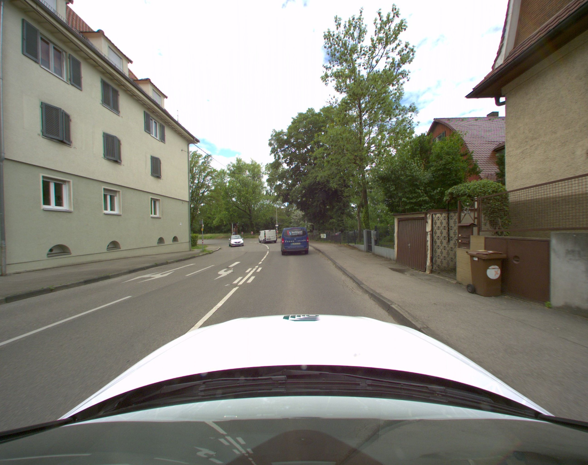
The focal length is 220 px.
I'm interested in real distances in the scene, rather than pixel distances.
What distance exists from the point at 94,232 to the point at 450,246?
16.3 metres

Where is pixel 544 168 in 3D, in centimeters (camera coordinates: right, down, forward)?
(555, -139, 495)

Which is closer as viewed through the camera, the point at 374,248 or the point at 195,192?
the point at 374,248

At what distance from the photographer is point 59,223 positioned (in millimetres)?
9923

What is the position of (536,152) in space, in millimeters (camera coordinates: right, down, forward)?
(5533, -1811, 5101)

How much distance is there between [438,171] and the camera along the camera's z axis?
30.0 ft

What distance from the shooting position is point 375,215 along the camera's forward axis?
62.5m

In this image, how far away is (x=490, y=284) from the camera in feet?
15.0

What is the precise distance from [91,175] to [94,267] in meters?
4.83

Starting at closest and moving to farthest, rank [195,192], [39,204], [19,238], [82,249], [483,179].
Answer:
[483,179] → [19,238] → [39,204] → [82,249] → [195,192]

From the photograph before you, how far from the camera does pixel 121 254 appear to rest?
13.4 m

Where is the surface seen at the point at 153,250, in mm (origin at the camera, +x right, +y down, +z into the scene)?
(-10741, 1430, 16298)

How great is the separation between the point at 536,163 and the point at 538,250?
2.57 meters

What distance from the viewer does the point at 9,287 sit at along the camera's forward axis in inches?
255

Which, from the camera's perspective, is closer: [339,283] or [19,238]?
[339,283]

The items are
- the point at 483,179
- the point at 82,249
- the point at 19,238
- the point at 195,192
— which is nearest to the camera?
the point at 483,179

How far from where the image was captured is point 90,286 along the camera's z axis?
7.34 meters

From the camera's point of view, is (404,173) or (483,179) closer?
(483,179)

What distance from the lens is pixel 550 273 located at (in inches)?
147

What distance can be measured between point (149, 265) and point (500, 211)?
1380cm

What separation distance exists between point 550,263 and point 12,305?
37.1ft

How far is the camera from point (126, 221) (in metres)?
13.8

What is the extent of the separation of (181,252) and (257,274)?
14070mm
